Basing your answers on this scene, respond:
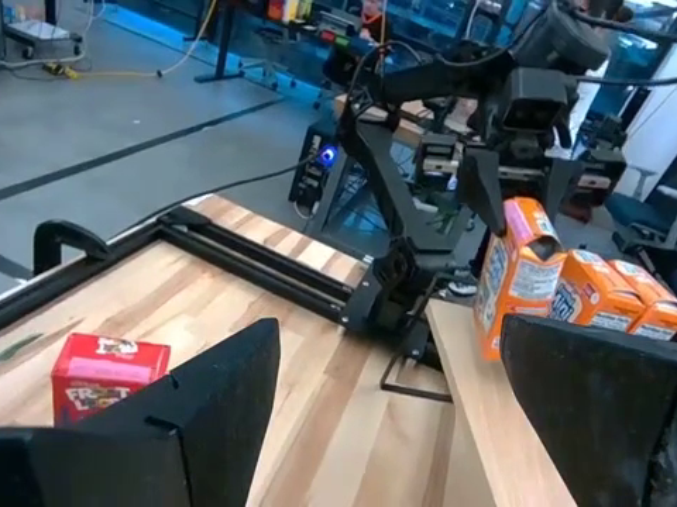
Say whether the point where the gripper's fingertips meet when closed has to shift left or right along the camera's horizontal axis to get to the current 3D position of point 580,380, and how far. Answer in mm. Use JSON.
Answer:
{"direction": "right", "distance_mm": 28}

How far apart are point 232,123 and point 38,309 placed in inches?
128.85

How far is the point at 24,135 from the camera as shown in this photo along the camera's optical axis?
2451 mm

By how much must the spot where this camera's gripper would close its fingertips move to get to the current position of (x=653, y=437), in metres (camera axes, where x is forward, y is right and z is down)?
(-0.051, 0.029, 0.004)

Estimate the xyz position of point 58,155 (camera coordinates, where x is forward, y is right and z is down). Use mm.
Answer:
(2394, -1459, -511)

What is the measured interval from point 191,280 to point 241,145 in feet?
9.205

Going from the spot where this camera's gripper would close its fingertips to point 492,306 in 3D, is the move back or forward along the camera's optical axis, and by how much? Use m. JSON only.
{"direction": "forward", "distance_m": 0.294}

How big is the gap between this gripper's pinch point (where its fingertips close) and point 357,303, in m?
0.550

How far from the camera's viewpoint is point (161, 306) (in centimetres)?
57.1

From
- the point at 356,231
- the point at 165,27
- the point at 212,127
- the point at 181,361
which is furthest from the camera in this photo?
the point at 165,27

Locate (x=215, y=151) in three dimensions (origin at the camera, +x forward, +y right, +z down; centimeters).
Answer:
(304.3, -81.6, -67.7)

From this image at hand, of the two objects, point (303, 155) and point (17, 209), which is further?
point (303, 155)

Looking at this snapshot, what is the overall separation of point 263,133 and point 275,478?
134.16 inches

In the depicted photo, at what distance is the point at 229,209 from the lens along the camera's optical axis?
2.701ft

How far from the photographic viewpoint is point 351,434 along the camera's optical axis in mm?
499

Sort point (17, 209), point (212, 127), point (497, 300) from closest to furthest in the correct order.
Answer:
1. point (497, 300)
2. point (17, 209)
3. point (212, 127)

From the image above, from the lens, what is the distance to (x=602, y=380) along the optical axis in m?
0.070

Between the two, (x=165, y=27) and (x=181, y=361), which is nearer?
(x=181, y=361)

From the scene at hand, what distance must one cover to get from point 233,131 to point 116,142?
922 mm

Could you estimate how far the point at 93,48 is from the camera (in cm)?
388.3

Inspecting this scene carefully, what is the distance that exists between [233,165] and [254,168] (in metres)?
0.145

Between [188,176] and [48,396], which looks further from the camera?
[188,176]

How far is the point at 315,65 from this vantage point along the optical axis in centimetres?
407.5

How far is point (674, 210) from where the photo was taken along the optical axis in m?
2.890

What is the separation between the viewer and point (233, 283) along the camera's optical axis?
0.652 meters

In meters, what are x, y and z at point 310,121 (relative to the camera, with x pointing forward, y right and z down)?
(4.188, -0.250, -1.204)

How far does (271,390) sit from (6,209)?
2279 mm
